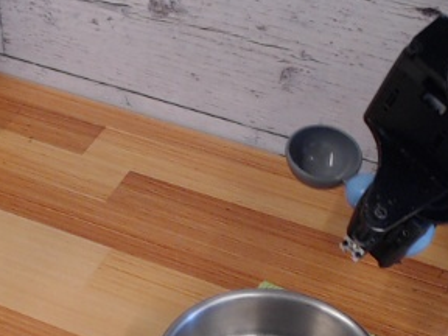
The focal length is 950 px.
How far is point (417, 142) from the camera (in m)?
0.371
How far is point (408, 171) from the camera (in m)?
0.374
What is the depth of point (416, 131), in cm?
36.8
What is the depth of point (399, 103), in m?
0.366
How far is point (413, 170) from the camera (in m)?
0.375
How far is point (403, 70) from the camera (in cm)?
35.3
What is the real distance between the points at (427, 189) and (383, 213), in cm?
2.3
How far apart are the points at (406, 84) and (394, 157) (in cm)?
3.2
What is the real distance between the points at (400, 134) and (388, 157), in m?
0.011
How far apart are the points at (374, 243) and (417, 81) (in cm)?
6.6
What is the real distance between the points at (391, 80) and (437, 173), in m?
0.043
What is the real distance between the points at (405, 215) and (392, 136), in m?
0.036
